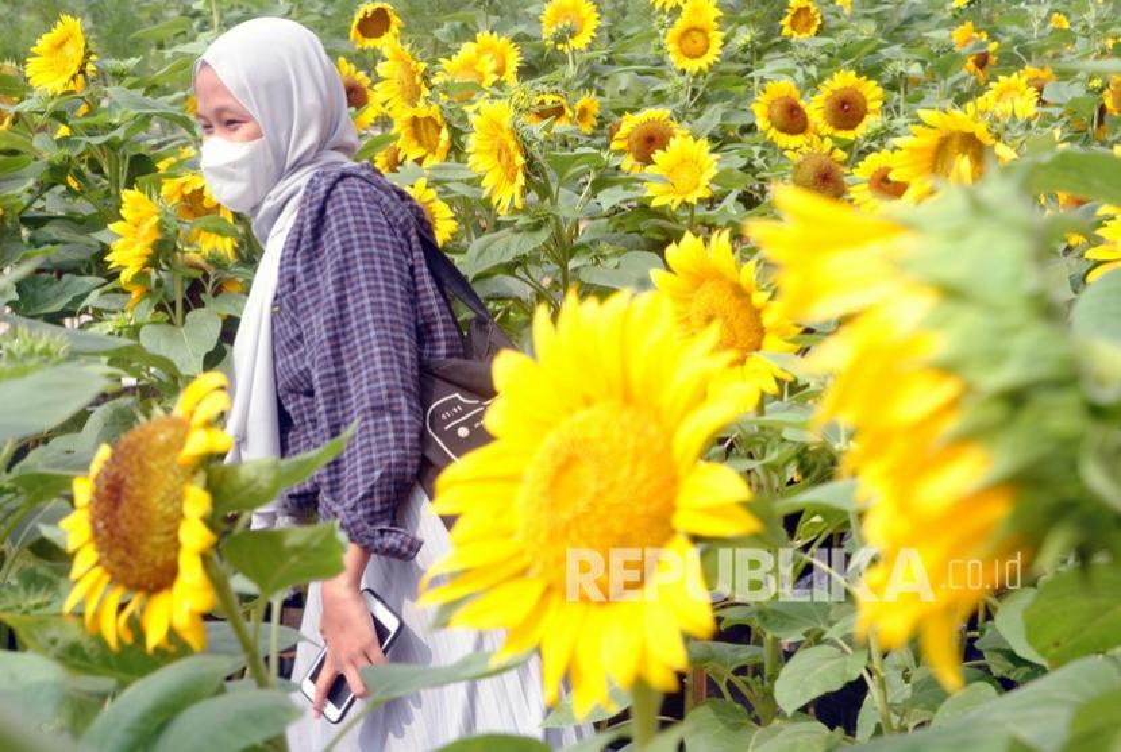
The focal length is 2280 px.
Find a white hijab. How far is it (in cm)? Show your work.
Position in the image: (300, 147)
Endpoints: (247, 459), (292, 22)
Size in the image = √((292 − 247)² + (459 − 22)²) = 439 px
Actual size ≈ 56.7 cm
Depth = focal length × actual size / size in the image = 2280 × 56.7 / 439 = 294.5 cm
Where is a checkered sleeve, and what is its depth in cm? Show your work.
Position in the image: (366, 366)
Endpoints: (358, 180), (374, 552)
Size in the image = √((374 − 358)² + (552 − 180)²) = 372 px
Actual size ≈ 44.0 cm
Depth = focal length × actual size / size in the image = 2280 × 44.0 / 372 = 269.7 cm
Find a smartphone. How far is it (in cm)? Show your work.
Position in the image: (341, 683)
Endpoints: (323, 714), (388, 605)
Size in the image = √((388 − 323)² + (714 − 605)²) = 127 px
Actual size ≈ 14.7 cm
Depth = focal length × actual size / size in the image = 2280 × 14.7 / 127 = 263.9 cm
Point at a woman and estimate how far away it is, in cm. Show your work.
Position in the image: (341, 374)
Endpoints: (259, 23), (427, 747)
Size in the image = √((427 − 259)² + (747 − 23)²) = 743 px
Actual size ≈ 90.3 cm
Depth = focal length × actual size / size in the image = 2280 × 90.3 / 743 = 277.1 cm
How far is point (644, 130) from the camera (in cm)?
347.7
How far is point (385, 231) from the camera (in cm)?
276.4
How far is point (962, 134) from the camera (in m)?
2.58
